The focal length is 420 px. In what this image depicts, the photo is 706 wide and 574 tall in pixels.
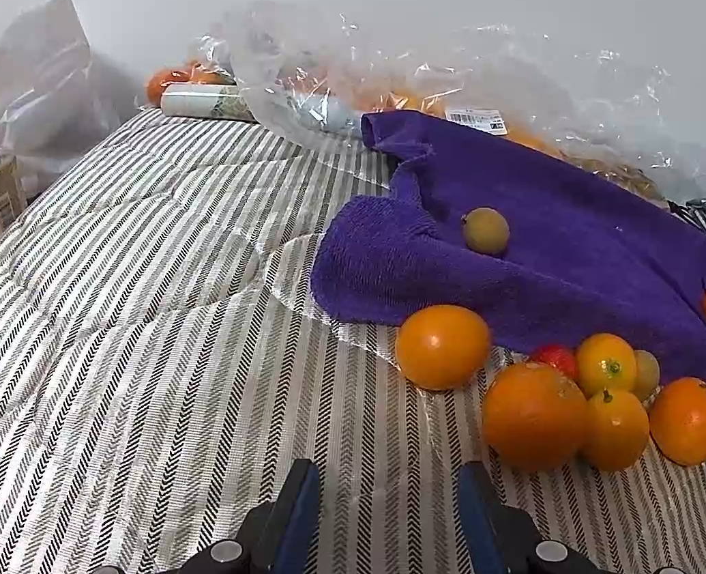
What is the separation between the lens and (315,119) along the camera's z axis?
0.322m

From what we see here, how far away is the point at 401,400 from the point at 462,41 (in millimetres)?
399

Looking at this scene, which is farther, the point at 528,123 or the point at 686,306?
the point at 528,123

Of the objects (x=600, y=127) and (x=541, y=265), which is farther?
(x=600, y=127)

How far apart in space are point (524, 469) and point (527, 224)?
18.9 cm

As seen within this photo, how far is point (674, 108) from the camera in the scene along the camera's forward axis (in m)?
0.349

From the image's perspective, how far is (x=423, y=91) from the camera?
1.243ft

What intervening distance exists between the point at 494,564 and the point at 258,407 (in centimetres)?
9.5

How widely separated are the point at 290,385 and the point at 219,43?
1.037 feet

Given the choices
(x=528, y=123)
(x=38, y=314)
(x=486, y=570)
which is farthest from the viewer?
(x=528, y=123)

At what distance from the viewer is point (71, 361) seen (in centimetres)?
13.4

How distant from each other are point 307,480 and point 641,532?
0.133m

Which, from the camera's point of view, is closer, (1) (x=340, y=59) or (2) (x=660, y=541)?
(2) (x=660, y=541)

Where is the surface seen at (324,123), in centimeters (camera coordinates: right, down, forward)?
(-2.5, -13.5, 32.6)

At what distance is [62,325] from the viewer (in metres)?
0.147

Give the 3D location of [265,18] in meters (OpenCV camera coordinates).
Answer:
(-0.085, -0.255, 0.328)

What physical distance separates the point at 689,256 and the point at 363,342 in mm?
350

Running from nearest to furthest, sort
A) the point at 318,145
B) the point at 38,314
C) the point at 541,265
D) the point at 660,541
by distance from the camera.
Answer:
the point at 660,541 → the point at 38,314 → the point at 541,265 → the point at 318,145

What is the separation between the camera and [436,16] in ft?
1.267

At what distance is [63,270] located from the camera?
17.2cm

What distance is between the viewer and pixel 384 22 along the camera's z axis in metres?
0.395

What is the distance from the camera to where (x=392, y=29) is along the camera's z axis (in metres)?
0.395

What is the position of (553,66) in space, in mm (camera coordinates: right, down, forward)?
(207, -252, 376)
